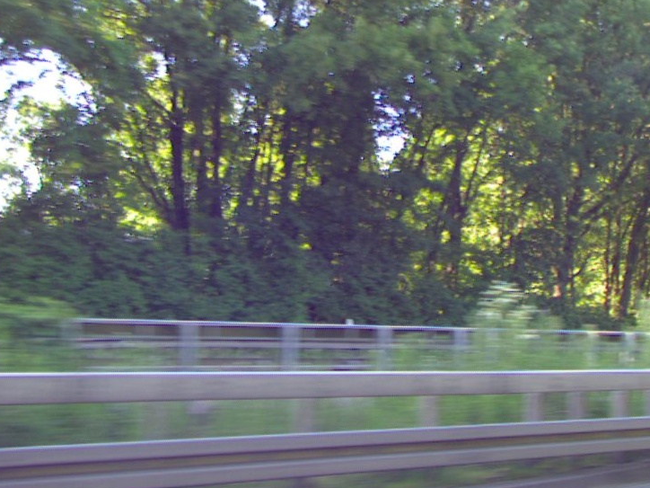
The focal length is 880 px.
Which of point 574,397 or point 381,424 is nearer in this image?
point 381,424

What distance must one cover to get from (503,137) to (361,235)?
6.02m

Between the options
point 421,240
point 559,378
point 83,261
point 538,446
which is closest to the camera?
point 538,446

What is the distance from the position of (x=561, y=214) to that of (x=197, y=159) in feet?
48.8

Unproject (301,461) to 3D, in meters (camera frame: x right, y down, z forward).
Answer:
(-0.18, 1.50, 6.31)

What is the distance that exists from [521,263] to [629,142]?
586 cm

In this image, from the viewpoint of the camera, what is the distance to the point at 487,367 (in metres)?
9.36

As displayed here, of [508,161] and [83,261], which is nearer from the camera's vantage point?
[83,261]

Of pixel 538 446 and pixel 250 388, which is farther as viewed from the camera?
pixel 538 446

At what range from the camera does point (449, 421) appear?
8.88 metres

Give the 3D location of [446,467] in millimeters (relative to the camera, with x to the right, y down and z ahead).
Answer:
(1041, 1874, 7772)

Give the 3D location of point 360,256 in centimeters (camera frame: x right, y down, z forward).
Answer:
(110, 44, 3032)

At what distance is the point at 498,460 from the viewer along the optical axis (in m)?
8.30

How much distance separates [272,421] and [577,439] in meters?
2.82

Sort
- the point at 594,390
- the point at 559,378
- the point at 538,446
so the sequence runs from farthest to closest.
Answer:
the point at 594,390 → the point at 559,378 → the point at 538,446

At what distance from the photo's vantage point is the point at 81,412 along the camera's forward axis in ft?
22.8

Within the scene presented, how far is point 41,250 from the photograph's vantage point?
23128 mm

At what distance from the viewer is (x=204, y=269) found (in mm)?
27072

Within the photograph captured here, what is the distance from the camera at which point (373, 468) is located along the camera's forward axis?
7512 millimetres

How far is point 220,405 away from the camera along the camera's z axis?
727 centimetres

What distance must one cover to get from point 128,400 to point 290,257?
72.1ft

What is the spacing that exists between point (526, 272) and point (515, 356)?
2741 cm

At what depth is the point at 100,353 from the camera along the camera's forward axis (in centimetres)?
893
